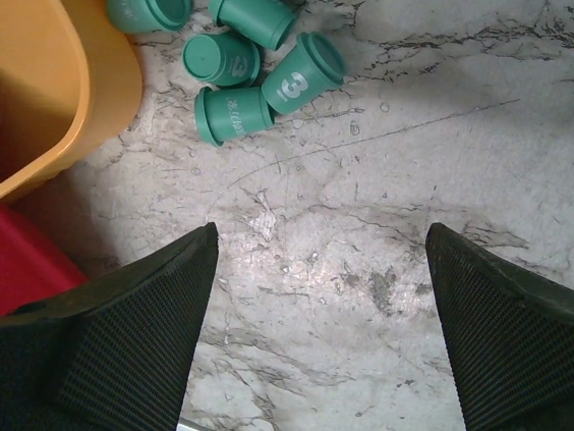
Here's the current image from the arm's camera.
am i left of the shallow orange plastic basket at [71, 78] No
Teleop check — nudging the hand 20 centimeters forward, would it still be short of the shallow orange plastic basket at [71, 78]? No
